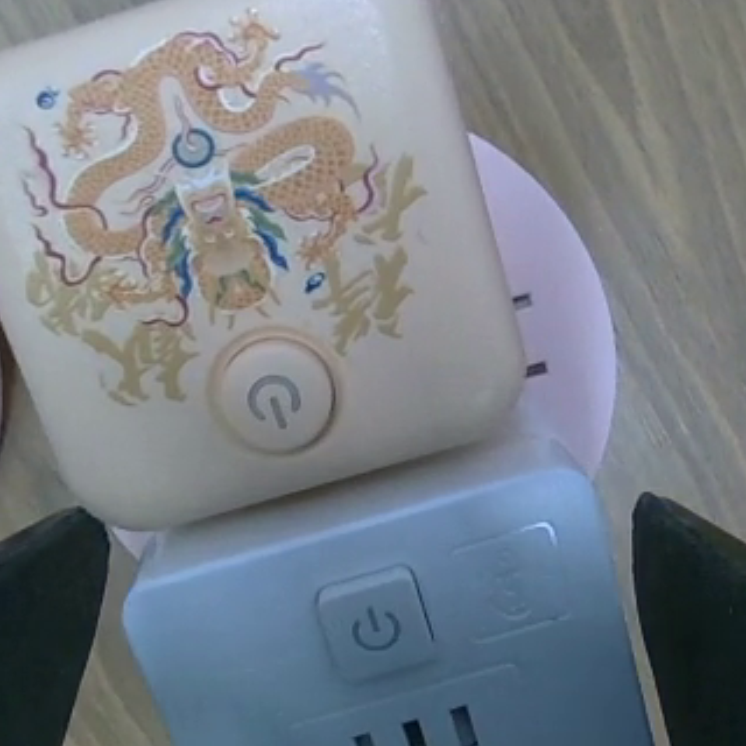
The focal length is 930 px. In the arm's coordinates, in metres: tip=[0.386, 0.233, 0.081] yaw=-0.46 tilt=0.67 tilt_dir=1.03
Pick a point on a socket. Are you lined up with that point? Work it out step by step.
Socket: at (385, 663)
Spot straight below the gripper: (366, 522)
Error right in the image ≈ 0.001 m
Error up in the image ≈ -0.004 m
Image right, in the arm's axes = (cos(yaw), sin(yaw)) = (cos(-0.46), sin(-0.46)) = (0.896, -0.444)
Image up, in the arm's axes = (-sin(yaw), cos(yaw)) = (0.444, 0.896)
Move = error right × image right + error up × image up = 0.001 × (0.896, -0.444) + (-0.004) × (0.444, 0.896) = (-0.001, -0.004) m
New position = tip + move = (0.386, 0.233) + (-0.001, -0.004) = (0.385, 0.229) m
Distance to move = √((-0.001)² + (-0.004)²) = 0.004 m
Lined up (within 0.02 m)? 0.004 < 0.02, so yes
